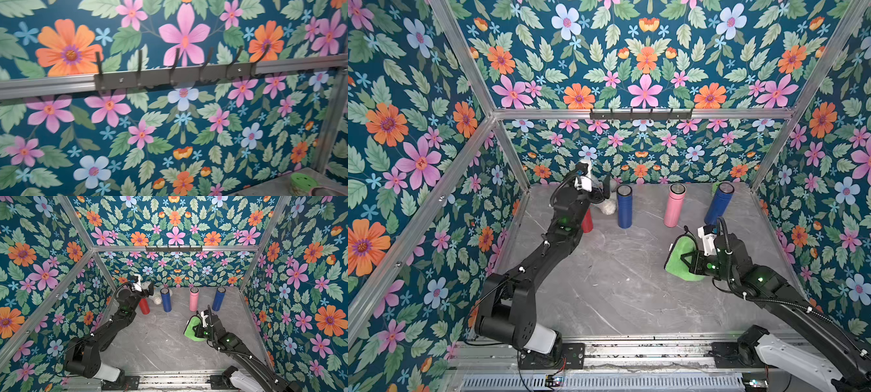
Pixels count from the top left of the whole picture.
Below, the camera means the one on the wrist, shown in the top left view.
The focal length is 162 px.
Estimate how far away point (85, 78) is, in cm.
32.7
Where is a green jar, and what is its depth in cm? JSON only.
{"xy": [300, 187], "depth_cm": 50.9}
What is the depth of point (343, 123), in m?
0.58
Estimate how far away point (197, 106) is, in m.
0.45
